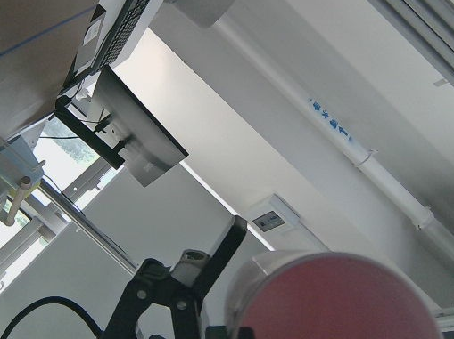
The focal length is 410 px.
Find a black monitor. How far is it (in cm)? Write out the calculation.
Pixel: (121, 130)
Edge pixels: (91, 100), (160, 176)
Apparent size = √((160 - 91)² + (176 - 100)²) = 103 px
Physical size ≈ 31.1 cm
Distance from the camera = focal length × physical size / apparent size = 410 × 31.1 / 103 = 123.8 cm
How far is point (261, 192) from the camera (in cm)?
277.0
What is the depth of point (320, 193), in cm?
249.6
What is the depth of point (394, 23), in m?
0.521
